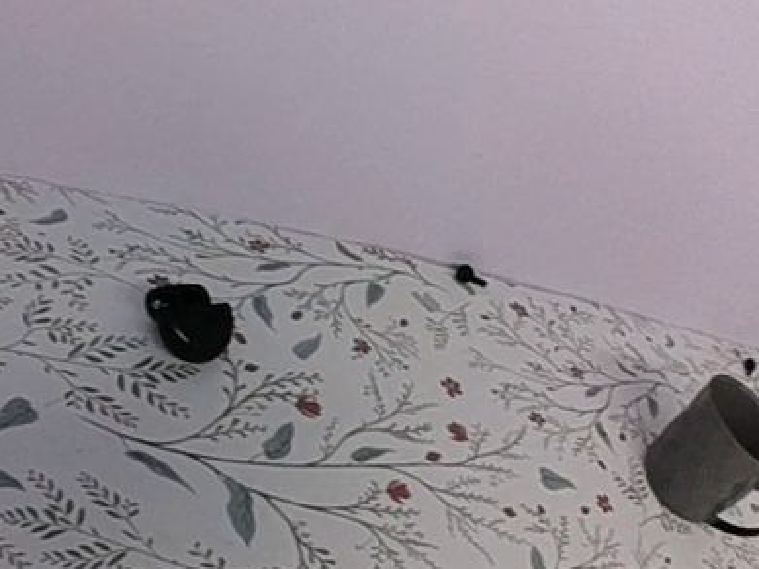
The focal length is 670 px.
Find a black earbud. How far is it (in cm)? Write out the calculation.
Location: (192, 323)
Endpoints: (174, 286), (215, 357)
Span in pixels = sqrt((215 - 174)^2 + (357 - 286)^2) = 82 px
Real span: about 5.1 cm
Depth = focal length * real span / span in pixels = 670 * 5.1 / 82 = 41.7 cm
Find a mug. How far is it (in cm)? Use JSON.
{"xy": [718, 452], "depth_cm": 40.3}
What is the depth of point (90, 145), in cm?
44.8
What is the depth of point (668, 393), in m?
0.559
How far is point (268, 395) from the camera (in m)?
0.398
